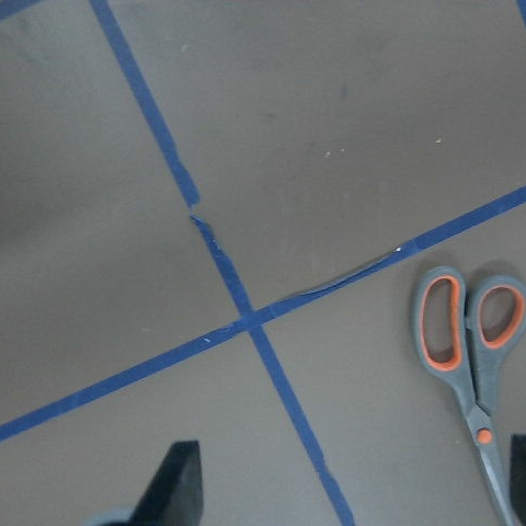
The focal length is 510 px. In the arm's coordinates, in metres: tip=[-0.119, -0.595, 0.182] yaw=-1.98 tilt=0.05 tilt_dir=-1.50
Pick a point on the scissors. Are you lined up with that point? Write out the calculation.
Scissors: pixel (471, 369)
Spot straight below the gripper: (322, 331)
Gap right in the picture: about 0.099 m
Gap up in the picture: about -0.028 m
Picture right, in the arm's axes = (cos(yaw), sin(yaw)) = (cos(-1.98), sin(-1.98)) = (-0.398, -0.917)
Picture up, in the arm's axes = (-sin(yaw), cos(yaw)) = (0.917, -0.398)
Move = gap right * picture right + gap up * picture up = 0.099 * (-0.398, -0.917) + (-0.028) * (0.917, -0.398) = (-0.065, -0.080) m
Target = tip + move = (-0.119, -0.595) + (-0.065, -0.080) = (-0.184, -0.675) m
Distance to move = sqrt((-0.065)^2 + (-0.080)^2) = 0.103 m
Lined up (within 0.02 m)? 0.103 >= 0.02, so no
